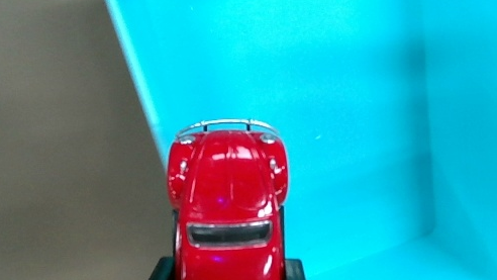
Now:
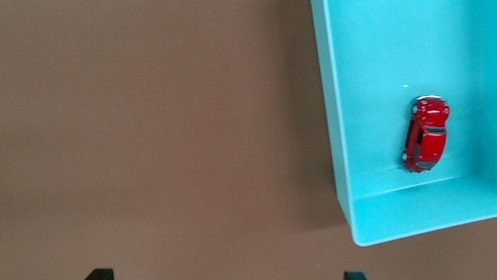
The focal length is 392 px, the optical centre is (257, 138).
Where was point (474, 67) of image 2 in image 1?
[415, 91]
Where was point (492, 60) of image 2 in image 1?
[441, 82]
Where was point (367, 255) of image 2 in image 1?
out of view
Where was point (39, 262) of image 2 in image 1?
out of view
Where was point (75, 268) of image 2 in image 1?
out of view
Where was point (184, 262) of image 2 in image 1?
out of view
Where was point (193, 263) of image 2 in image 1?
out of view
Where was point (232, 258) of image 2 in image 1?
out of view
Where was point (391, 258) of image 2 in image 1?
out of view
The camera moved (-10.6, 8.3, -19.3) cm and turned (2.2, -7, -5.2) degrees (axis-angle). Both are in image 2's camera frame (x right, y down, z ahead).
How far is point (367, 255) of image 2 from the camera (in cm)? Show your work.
Match in image 1: out of view, so can't triangulate
Depth ≈ 60.8 cm
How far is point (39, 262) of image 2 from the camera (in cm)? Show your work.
Match in image 1: out of view, so can't triangulate
Depth ≈ 56.0 cm
